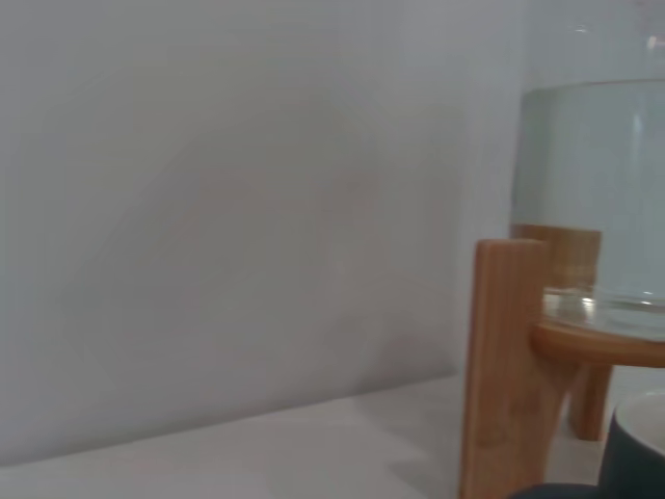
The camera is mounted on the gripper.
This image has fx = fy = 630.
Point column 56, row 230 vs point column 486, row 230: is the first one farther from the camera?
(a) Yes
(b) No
(b)
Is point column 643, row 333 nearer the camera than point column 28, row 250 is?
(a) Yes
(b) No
(a)
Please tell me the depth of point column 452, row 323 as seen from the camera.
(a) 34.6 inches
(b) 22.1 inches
(b)
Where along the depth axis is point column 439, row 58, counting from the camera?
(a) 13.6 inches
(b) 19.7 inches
(b)
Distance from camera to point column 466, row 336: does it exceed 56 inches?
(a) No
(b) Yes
(a)
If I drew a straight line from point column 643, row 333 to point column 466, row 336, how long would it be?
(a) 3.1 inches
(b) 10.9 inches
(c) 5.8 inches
(b)
